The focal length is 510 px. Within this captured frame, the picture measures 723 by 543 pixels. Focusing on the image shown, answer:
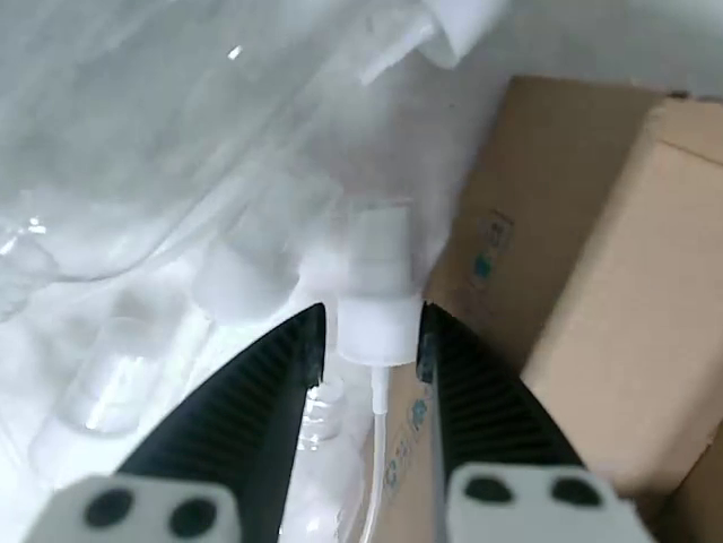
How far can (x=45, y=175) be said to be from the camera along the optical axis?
0.12 metres

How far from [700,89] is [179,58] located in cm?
14.4

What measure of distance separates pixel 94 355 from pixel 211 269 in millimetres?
41

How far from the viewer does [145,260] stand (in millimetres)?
138

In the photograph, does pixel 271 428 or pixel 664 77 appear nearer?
pixel 271 428

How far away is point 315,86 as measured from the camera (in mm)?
127

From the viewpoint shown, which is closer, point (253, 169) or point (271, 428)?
point (271, 428)

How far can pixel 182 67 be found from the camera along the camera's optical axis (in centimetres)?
12.0

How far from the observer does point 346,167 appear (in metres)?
0.14

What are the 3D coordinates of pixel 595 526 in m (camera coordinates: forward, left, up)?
(0.072, -0.032, -0.036)

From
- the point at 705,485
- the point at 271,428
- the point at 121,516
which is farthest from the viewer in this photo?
the point at 705,485

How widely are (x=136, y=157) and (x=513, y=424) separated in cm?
10.6

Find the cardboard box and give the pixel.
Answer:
[588, 272]

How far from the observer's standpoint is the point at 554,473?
0.266 feet

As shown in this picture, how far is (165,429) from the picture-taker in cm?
9.2

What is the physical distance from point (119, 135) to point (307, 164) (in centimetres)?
4.6

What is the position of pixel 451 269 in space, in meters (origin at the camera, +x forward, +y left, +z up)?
(0.155, -0.024, 0.001)

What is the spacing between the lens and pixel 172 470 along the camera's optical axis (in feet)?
0.28
